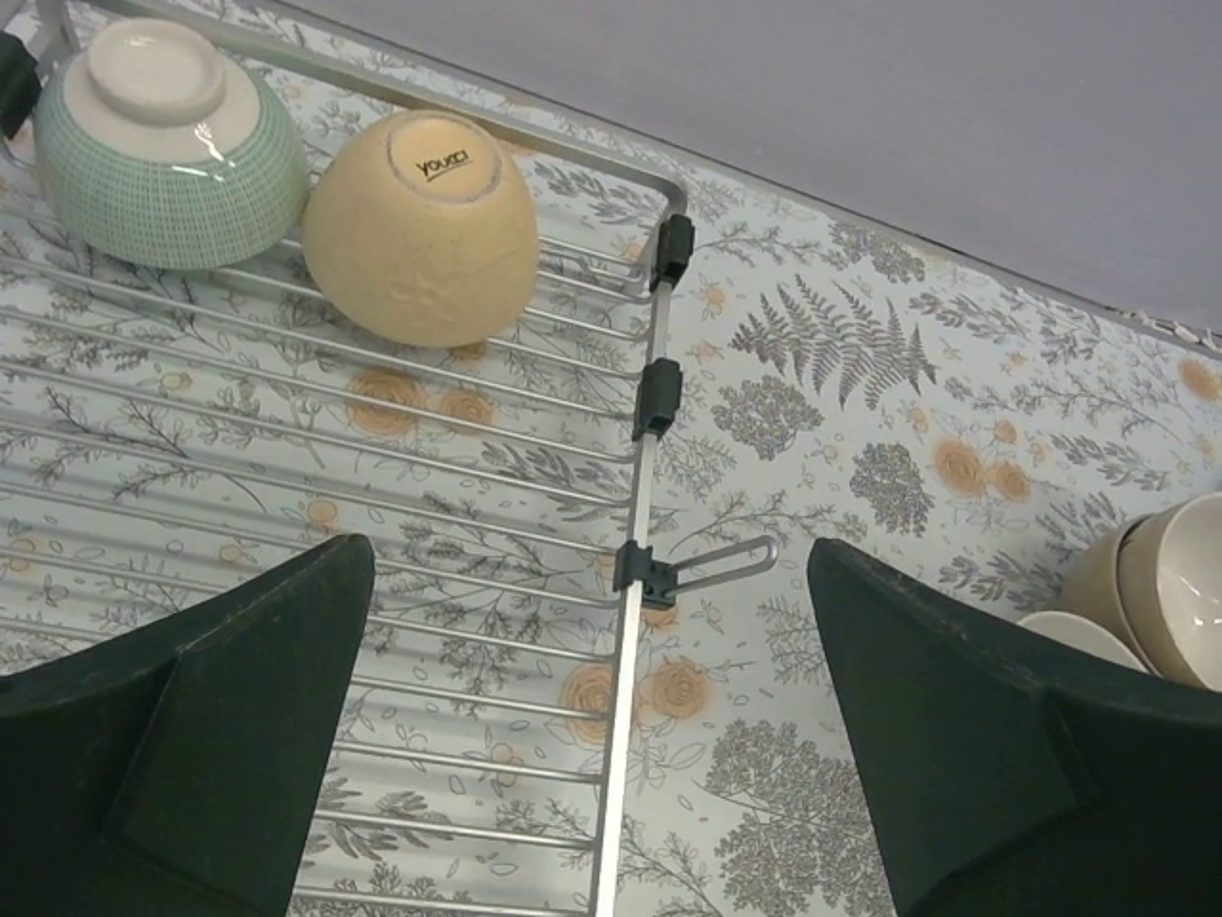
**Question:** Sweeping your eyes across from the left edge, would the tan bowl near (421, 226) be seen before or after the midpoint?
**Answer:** Before

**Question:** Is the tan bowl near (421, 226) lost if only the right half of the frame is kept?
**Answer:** Yes

